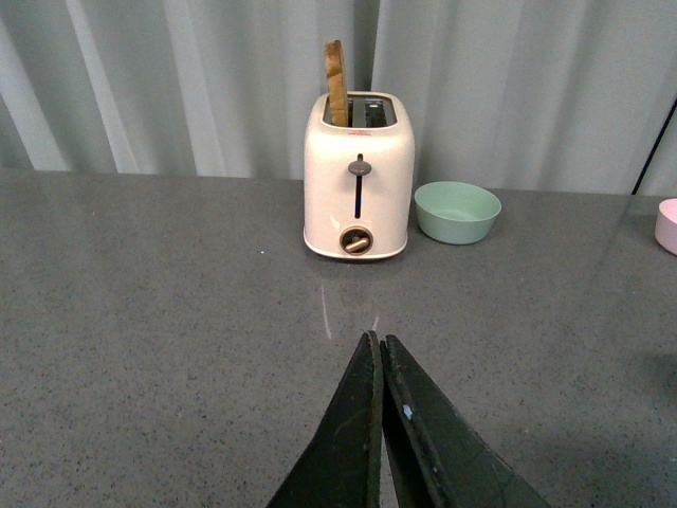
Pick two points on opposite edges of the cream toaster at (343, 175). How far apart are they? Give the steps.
Actual size ≈ 12.3 cm
Edges: (304, 174), (411, 177)
Size in the image = √((411 - 304)² + (177 - 174)²) = 107 px
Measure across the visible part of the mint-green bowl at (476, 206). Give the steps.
Actual size ≈ 11.3 cm
Edges: (417, 212), (499, 212)
Size in the image = 499 - 417 = 82 px
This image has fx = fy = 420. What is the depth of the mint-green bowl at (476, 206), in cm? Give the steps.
Depth = focal length × actual size / size in the image = 420 × 11.3 / 82 = 57.9 cm
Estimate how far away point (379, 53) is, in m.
0.60
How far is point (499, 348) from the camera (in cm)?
42.1
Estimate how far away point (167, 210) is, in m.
0.66
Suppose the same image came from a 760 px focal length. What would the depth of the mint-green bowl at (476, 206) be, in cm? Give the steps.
Depth = focal length × actual size / size in the image = 760 × 11.3 / 82 = 104.7 cm
